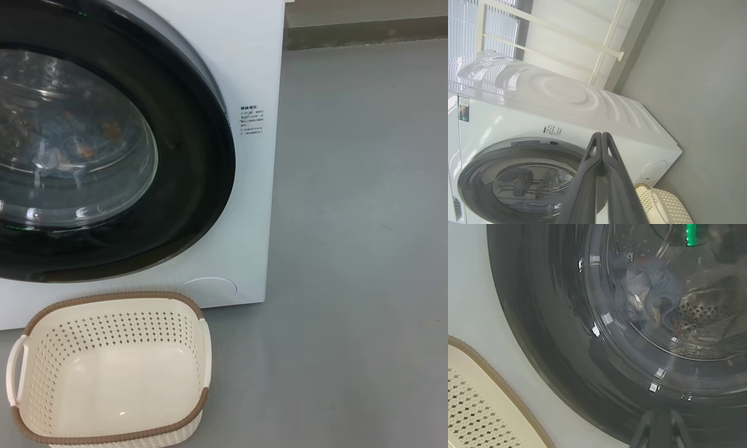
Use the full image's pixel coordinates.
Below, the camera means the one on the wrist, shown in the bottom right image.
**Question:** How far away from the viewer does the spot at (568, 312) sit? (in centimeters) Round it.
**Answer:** 39 cm

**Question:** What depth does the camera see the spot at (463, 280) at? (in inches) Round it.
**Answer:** 18 in

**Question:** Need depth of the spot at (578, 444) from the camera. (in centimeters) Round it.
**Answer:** 51 cm

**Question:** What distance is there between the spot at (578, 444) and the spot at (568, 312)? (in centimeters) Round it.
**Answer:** 25 cm

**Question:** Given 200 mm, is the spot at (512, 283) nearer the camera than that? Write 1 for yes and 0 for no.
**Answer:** 0

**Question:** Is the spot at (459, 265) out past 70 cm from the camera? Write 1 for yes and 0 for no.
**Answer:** 0

